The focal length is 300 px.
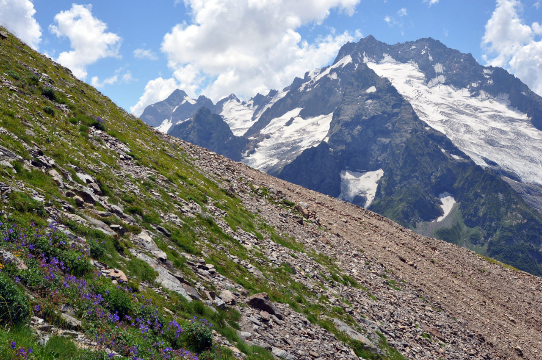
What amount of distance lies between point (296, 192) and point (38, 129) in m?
37.2

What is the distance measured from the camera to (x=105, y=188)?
17969 millimetres

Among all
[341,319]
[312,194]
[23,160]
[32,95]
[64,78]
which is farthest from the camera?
[312,194]

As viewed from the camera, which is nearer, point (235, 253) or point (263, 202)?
point (235, 253)

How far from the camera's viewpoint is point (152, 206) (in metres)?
19.8

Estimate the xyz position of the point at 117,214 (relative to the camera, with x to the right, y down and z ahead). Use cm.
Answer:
(-837, 188, 1638)

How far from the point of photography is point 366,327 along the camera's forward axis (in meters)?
20.9

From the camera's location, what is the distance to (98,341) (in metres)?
7.45

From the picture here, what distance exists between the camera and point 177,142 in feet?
151

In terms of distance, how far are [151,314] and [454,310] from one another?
33.3m

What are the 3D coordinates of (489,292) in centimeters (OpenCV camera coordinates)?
(3059, 1578, 4212)

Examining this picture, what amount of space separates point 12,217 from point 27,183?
11.3ft

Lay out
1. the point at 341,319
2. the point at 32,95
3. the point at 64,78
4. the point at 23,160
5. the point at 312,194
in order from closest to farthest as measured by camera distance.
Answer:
1. the point at 23,160
2. the point at 341,319
3. the point at 32,95
4. the point at 64,78
5. the point at 312,194

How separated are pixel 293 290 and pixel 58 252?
1483 cm

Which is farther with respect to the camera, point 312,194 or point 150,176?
point 312,194

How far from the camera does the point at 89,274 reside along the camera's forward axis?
1011 cm

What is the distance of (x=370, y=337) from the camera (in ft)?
65.9

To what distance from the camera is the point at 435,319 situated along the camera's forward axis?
1098 inches

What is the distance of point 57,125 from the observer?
71.5ft

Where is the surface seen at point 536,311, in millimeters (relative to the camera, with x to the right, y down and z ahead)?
(38214, 18848, 43312)

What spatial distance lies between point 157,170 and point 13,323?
67.9ft

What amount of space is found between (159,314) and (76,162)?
1282 cm

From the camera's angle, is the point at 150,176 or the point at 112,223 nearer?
the point at 112,223
